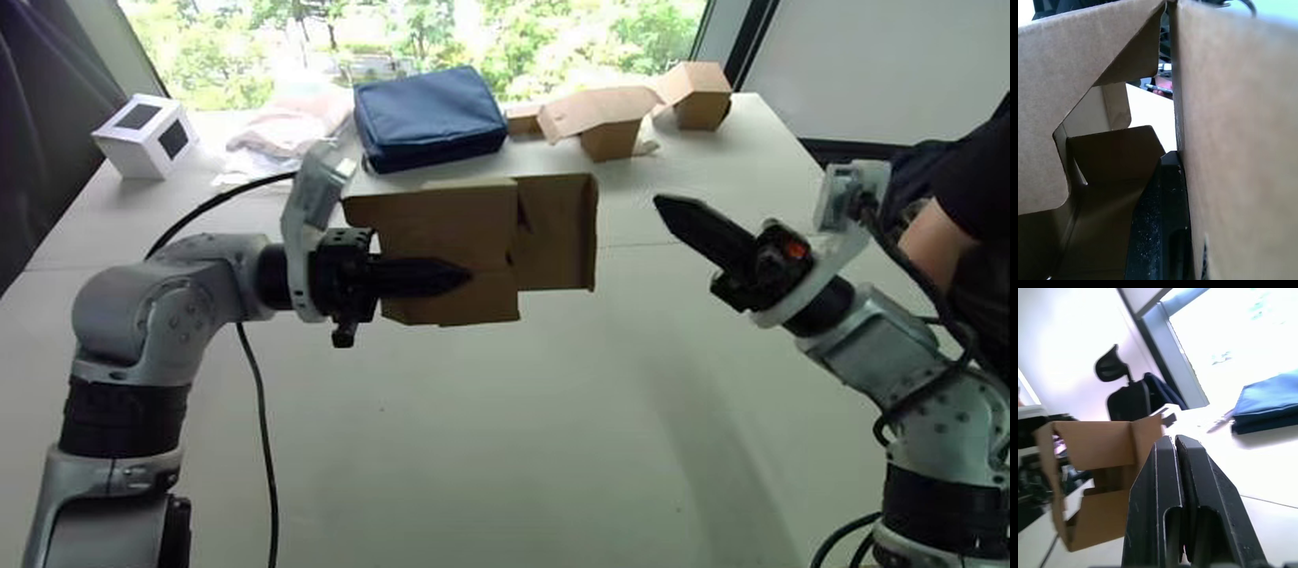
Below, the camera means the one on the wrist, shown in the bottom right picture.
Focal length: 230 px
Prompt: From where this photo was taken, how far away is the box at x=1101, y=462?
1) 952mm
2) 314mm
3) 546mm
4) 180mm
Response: 4

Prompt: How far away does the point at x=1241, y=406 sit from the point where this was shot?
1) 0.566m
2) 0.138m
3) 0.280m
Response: 1

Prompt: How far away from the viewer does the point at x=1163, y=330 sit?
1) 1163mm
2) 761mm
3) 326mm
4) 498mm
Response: 1

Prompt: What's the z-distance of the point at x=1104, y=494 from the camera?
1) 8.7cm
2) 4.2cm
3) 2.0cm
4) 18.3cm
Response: 4

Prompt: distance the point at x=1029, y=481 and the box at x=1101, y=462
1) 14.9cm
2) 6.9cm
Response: 1

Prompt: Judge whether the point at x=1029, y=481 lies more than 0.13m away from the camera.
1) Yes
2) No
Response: 1

